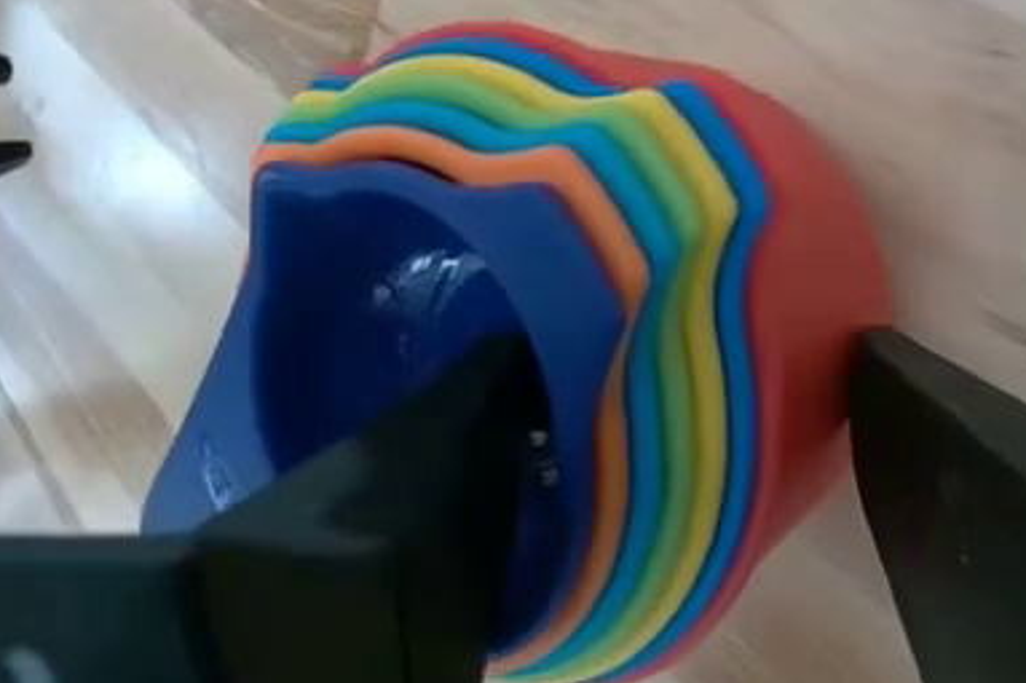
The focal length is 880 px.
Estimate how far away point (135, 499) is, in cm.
24.3
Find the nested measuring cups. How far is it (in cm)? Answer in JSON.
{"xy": [620, 312], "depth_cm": 8.6}
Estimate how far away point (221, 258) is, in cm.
20.5
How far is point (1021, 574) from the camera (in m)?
0.070
